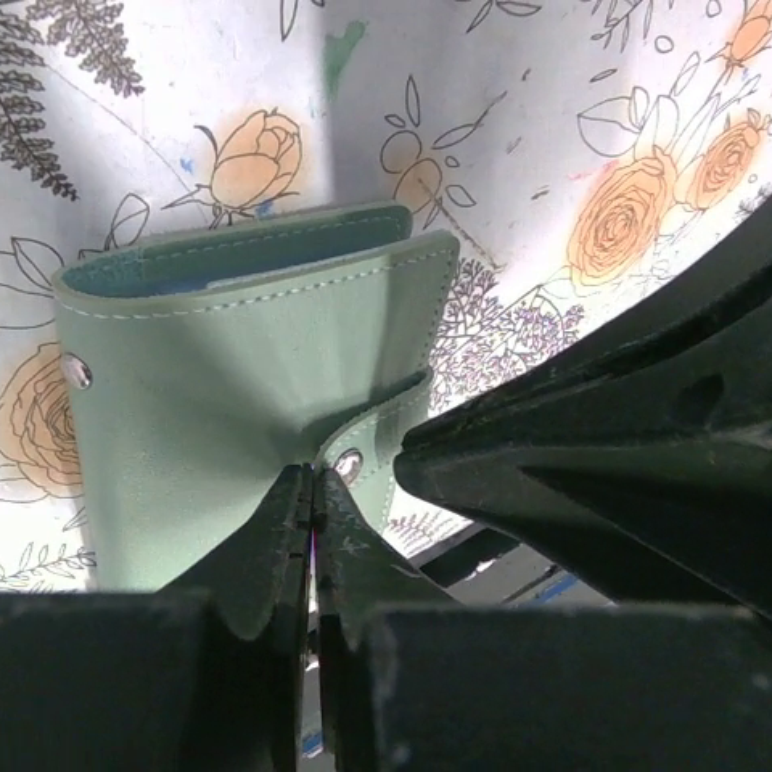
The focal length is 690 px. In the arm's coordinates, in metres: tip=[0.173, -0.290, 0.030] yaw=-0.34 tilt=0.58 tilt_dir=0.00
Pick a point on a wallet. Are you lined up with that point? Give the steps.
Wallet: pixel (248, 330)
Where the gripper would land: (263, 423)
Gap right in the image ≈ -0.012 m
Gap up in the image ≈ 0.042 m
Image right, in the arm's axes = (cos(yaw), sin(yaw)) = (cos(-0.34), sin(-0.34)) = (0.943, -0.333)
Image up, in the arm's axes = (-sin(yaw), cos(yaw)) = (0.333, 0.943)
Move = gap right · image right + gap up · image up = -0.012 · (0.943, -0.333) + 0.042 · (0.333, 0.943) = (0.003, 0.044) m
Target = tip + move = (0.173, -0.290) + (0.003, 0.044) = (0.176, -0.246) m
Distance to move = √(0.003² + 0.044²) = 0.044 m
Lined up (within 0.02 m)? 0.044 ≥ 0.02, so no
